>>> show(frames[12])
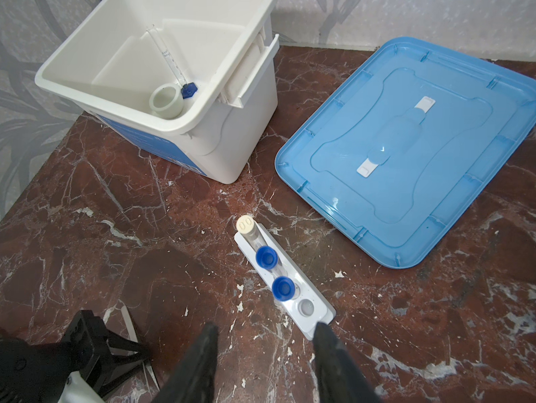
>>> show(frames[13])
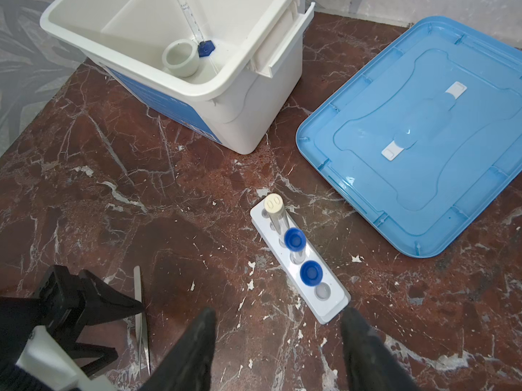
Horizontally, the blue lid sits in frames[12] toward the right.
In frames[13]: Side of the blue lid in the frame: right.
